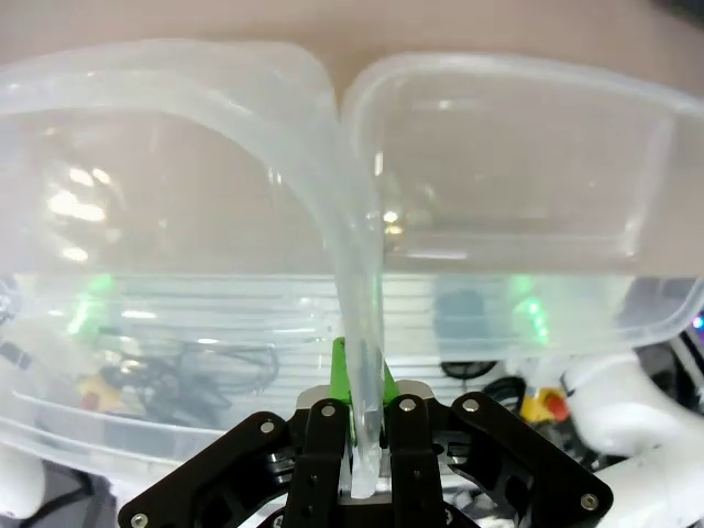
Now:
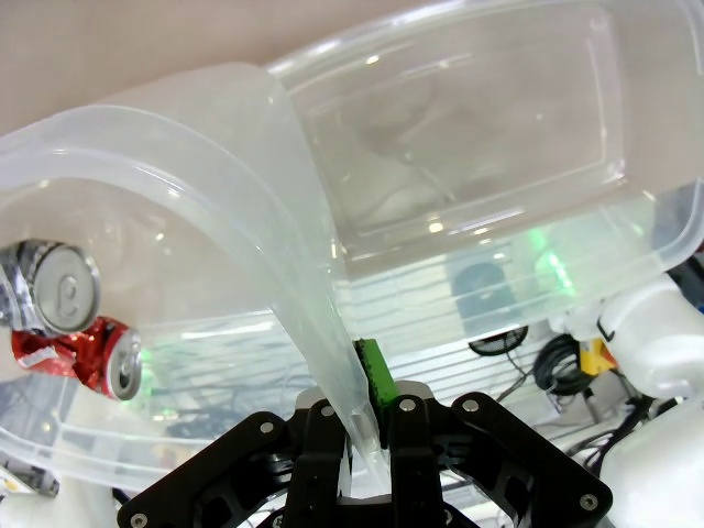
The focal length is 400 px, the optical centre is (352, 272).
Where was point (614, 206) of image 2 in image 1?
[614, 278]
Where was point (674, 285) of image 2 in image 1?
[638, 360]
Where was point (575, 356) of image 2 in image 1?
[517, 400]
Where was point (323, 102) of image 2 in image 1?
[425, 100]
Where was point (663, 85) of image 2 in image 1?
[689, 193]
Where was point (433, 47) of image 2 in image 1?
[536, 93]
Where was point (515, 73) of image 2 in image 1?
[587, 141]
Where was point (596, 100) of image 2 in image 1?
[636, 187]
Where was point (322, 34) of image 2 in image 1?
[452, 40]
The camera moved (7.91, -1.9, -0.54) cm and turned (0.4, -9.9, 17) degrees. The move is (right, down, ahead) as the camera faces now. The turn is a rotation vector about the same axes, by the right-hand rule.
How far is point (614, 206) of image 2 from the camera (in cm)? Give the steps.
Same point in image 1: (614, 278)
Lens distortion: too large to triangulate
Estimated depth ≈ 31.2 cm
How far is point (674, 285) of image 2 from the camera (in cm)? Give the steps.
Same point in image 1: (638, 360)
Lens distortion: too large to triangulate
Estimated depth ≈ 33.3 cm
